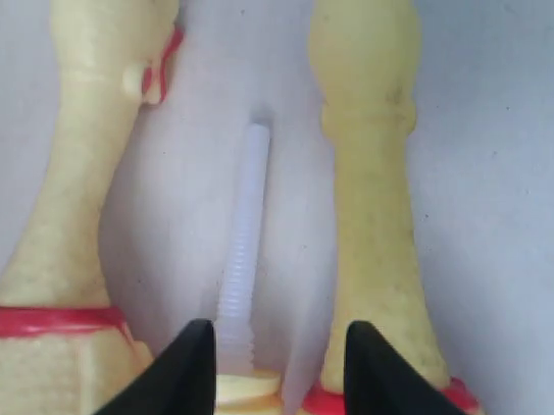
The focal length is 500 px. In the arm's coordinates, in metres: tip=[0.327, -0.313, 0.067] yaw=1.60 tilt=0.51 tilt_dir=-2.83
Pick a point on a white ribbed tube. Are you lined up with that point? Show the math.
White ribbed tube: at (235, 339)
Where the gripper would land: (310, 329)
Error right in the image ≈ -0.029 m
Error up in the image ≈ -0.003 m
Image right, in the arm's axes = (cos(yaw), sin(yaw)) = (cos(1.60), sin(1.60)) = (-0.029, 1.000)
Image up, in the arm's axes = (-sin(yaw), cos(yaw)) = (-1.000, -0.029)
Move = error right × image right + error up × image up = -0.029 × (-0.029, 1.000) + (-0.003) × (-1.000, -0.029) = (0.004, -0.029) m
New position = tip + move = (0.327, -0.313) + (0.004, -0.029) = (0.331, -0.342) m
Distance to move = √(0.004² + (-0.029)²) = 0.029 m
Lined up (within 0.02 m)? 0.029 ≥ 0.02, so no
